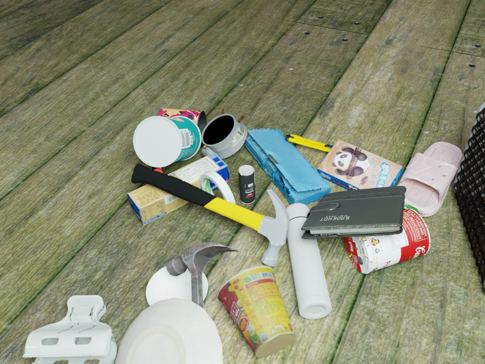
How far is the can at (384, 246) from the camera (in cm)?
80.9
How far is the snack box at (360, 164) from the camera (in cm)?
96.3
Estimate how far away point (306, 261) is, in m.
0.789
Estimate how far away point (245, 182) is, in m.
0.915
